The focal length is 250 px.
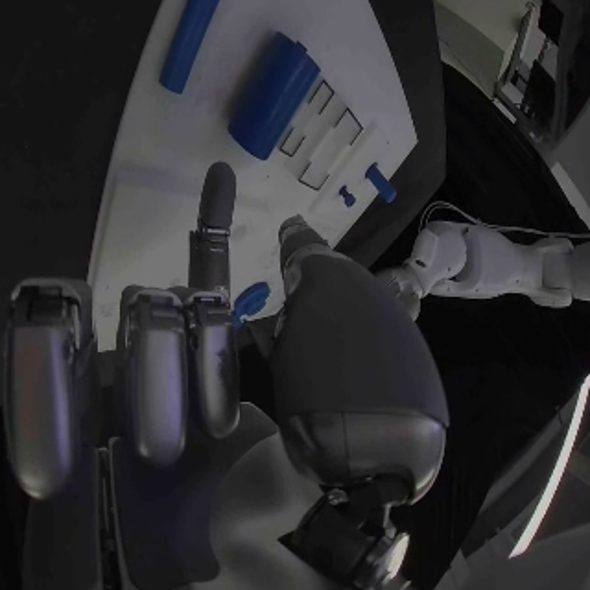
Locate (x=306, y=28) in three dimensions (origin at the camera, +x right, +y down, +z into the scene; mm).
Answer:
(16, -138, 128)

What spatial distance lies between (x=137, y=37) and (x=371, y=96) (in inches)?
8.51

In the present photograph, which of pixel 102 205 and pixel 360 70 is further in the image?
pixel 360 70

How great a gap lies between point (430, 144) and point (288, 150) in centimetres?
37.6

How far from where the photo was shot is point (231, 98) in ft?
0.434

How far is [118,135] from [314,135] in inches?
5.79

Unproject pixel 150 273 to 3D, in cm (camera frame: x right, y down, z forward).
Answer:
(-11.8, -1.2, 18.1)

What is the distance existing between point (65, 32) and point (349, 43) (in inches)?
7.52

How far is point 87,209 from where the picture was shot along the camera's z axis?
121mm

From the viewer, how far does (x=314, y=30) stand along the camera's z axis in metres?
0.132

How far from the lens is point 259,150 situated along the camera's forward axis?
0.141 meters

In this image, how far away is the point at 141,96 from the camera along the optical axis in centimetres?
9.5

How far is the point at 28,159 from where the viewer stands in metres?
0.073

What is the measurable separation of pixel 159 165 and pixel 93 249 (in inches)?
2.98

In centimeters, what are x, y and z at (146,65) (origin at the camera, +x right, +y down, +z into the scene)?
(-6.9, -9.1, 8.6)

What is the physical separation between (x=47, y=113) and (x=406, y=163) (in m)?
0.468

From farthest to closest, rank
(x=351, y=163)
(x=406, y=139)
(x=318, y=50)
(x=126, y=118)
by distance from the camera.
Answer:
(x=406, y=139)
(x=351, y=163)
(x=318, y=50)
(x=126, y=118)

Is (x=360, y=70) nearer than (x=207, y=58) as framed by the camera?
No

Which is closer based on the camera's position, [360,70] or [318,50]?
[318,50]

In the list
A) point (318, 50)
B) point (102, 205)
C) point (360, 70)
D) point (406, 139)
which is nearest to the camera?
point (102, 205)

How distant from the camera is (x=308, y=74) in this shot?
0.122 m

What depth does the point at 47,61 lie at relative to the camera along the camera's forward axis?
5.3cm

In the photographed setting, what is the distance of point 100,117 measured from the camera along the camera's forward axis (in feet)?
0.297
